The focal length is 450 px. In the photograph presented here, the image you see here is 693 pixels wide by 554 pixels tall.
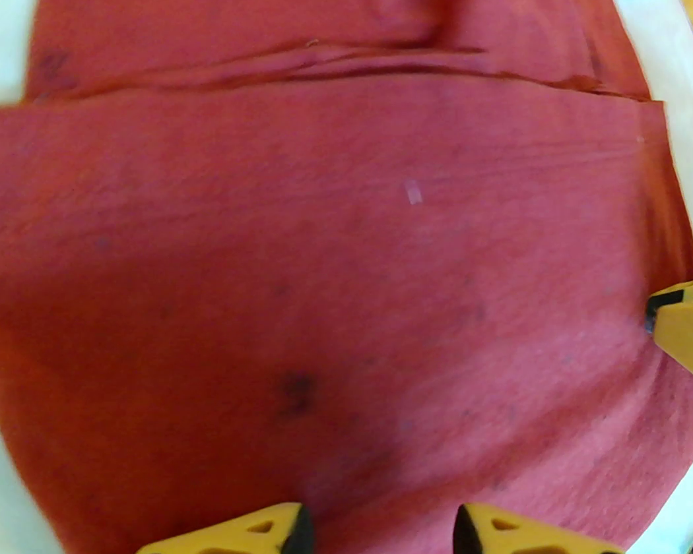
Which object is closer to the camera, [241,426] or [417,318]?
[241,426]

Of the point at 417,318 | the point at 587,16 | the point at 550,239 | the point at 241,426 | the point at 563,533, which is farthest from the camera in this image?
the point at 587,16

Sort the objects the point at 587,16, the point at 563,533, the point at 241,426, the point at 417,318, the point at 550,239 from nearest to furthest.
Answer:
1. the point at 563,533
2. the point at 241,426
3. the point at 417,318
4. the point at 550,239
5. the point at 587,16

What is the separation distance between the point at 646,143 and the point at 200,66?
0.676ft

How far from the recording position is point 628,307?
0.519 feet

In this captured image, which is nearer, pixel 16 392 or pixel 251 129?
pixel 16 392

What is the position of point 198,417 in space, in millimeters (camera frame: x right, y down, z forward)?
(-31, 29, 85)

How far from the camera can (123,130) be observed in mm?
78

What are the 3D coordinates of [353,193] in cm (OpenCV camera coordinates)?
(0.2, -1.9, 10.2)

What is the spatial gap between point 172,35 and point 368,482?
0.118 metres

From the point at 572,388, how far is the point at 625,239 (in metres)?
0.070

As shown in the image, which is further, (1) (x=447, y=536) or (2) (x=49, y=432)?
(1) (x=447, y=536)

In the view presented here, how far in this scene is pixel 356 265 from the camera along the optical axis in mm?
102

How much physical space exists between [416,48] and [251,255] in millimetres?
79

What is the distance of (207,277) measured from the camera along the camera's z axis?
8.7cm

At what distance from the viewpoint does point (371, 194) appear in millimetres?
104

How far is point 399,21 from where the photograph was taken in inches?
4.47

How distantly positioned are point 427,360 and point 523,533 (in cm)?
5.3

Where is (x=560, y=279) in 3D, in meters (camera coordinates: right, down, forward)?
(0.070, 0.000, 0.134)

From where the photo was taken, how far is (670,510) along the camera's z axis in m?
0.238

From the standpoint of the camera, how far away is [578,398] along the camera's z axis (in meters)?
0.141

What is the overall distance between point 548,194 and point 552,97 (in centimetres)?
4.0

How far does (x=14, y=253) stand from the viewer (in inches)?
2.67
